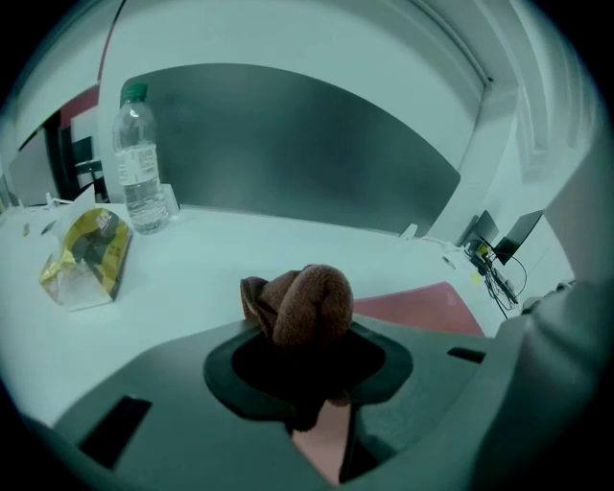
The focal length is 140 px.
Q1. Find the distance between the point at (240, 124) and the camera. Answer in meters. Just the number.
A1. 0.156

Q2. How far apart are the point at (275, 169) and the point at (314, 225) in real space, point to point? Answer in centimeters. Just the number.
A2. 13.5

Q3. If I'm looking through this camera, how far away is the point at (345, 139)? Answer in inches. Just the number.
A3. 7.8

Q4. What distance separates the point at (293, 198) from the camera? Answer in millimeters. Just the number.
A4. 257

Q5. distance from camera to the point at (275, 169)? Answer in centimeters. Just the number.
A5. 21.4

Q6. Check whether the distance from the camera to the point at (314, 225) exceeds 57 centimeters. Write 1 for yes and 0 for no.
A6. 0

